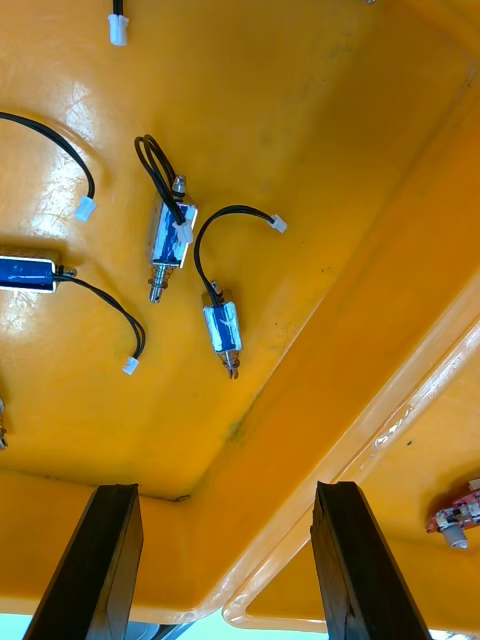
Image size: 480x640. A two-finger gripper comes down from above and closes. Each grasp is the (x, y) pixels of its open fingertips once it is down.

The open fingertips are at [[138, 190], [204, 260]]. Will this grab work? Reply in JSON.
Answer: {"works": false, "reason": "slips"}

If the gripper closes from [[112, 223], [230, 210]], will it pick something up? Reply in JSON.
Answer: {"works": true}

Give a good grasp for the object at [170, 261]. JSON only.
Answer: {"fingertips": [[123, 229], [220, 225]]}

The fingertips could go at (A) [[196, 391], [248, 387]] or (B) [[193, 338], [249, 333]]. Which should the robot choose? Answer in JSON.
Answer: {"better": "B", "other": "misses"}

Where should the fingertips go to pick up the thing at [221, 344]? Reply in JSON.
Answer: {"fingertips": [[186, 331], [257, 320]]}

